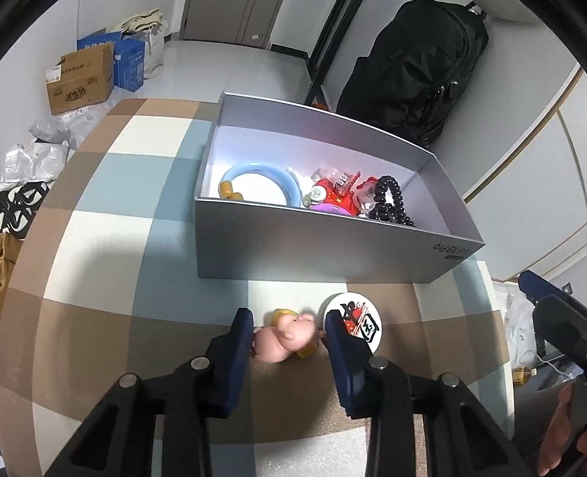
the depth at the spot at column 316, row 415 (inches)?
4.0in
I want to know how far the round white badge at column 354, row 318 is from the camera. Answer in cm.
13.6cm
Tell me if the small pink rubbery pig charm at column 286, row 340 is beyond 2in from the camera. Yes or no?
yes
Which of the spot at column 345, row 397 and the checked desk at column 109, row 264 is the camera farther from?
the checked desk at column 109, row 264
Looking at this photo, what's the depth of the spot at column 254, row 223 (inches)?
3.7in
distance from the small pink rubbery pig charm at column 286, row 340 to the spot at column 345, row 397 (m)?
0.044m
